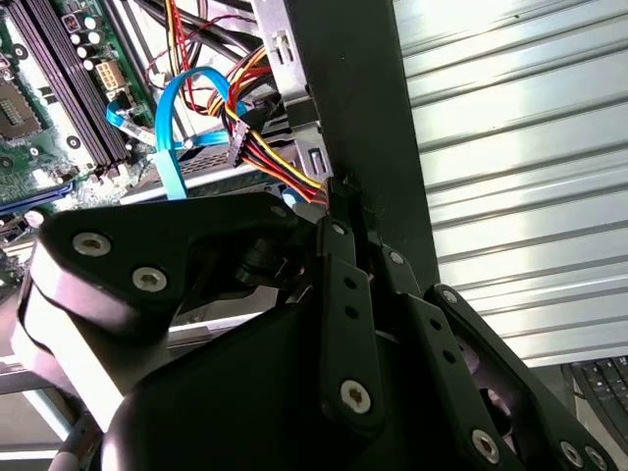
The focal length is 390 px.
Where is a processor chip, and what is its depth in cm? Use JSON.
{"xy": [18, 120], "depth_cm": 33.4}
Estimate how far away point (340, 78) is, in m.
0.147
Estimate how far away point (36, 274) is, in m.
0.068
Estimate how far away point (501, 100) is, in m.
0.308
